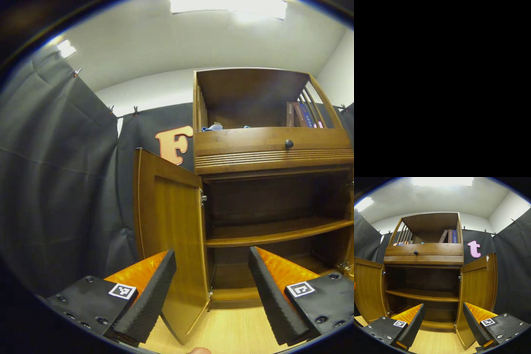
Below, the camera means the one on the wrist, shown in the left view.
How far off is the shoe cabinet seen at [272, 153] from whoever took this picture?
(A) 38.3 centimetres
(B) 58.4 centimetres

A

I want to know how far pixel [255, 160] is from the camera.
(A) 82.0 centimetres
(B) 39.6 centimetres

B

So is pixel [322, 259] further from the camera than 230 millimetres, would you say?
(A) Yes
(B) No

A

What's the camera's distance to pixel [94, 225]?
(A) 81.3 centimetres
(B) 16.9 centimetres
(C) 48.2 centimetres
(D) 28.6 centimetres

A

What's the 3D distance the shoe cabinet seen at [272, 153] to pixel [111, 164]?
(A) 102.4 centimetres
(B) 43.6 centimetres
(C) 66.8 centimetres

A

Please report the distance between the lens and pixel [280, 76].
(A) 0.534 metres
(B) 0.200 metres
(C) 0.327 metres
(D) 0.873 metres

A

